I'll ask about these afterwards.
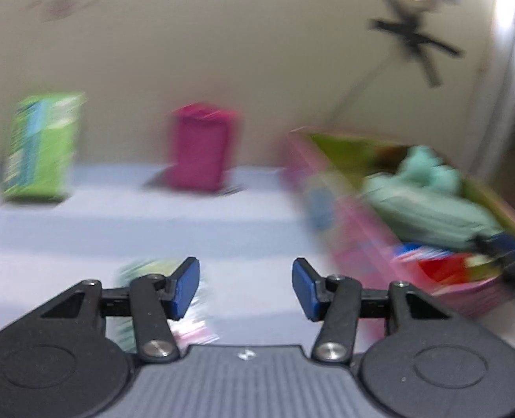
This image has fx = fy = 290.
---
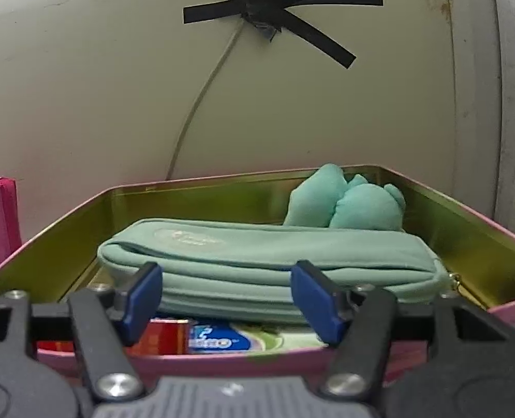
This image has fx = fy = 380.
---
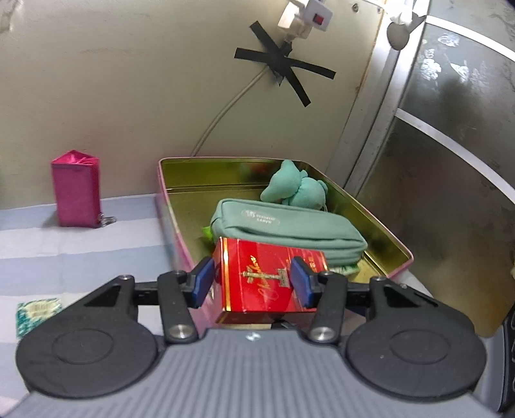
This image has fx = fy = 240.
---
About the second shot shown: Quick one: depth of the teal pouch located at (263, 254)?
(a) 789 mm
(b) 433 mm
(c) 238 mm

(c)

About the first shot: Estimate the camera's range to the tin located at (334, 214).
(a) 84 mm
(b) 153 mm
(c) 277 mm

(c)

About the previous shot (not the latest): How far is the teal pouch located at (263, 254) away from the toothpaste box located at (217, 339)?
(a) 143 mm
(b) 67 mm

(b)

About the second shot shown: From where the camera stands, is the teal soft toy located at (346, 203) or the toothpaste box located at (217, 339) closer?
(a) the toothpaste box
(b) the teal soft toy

(a)

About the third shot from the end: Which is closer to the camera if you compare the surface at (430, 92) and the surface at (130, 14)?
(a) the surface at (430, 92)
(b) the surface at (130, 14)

(b)

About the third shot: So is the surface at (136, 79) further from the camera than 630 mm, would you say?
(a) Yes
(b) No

(b)

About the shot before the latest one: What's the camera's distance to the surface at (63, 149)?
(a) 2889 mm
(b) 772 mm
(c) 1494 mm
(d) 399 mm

(d)

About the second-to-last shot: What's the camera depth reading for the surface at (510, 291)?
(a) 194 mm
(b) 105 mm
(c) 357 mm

(a)

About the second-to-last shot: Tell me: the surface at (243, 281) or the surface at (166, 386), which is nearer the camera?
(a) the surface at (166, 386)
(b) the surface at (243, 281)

(a)

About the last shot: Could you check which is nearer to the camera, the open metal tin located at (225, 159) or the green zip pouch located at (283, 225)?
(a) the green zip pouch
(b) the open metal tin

(a)

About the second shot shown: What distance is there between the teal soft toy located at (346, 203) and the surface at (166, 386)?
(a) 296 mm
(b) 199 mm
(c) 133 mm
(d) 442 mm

(a)

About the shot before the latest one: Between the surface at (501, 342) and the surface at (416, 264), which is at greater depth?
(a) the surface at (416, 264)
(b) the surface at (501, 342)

(a)

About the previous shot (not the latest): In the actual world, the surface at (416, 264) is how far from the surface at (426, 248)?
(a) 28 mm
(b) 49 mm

(a)

